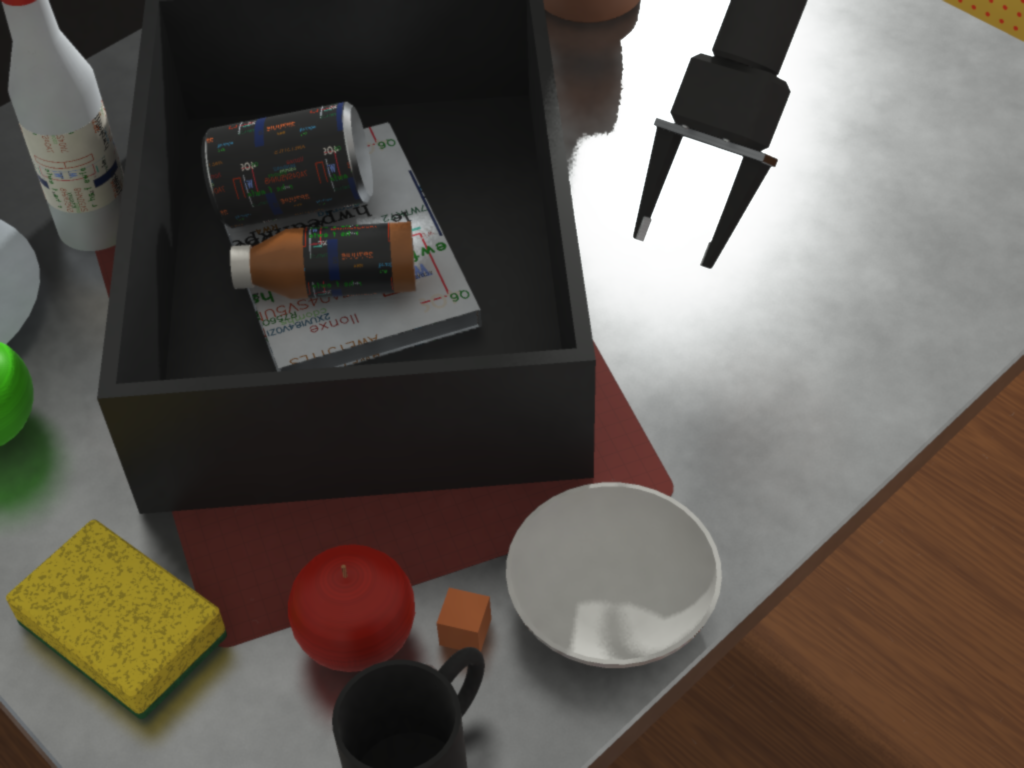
Input: From this vantage point, how far off is the mug near (406,714)? [centimetres]
Output: 90.1 centimetres
Input: The bottle near (329,261) — depth? [centimetres]
Output: 108.1 centimetres
Input: Does pixel (718,758) sit beyond the 65 centimetres mark from the camera? Write 1 for yes and 0 for no.
Output: 1
Input: Check whether the distance from the camera to the bowl near (613,574) is below 170 centimetres. Write 1 for yes and 0 for no.
Output: 1
Input: What's the distance to the can near (287,165) from the camera position? [centimetres]
Output: 110.8 centimetres
Input: depth from camera for pixel (259,278)
[centimetres]
Output: 109.2 centimetres
Input: Is pixel (49,520) nearer than 40 centimetres to the camera or not? Write 1 for yes and 0 for no.
Output: 0
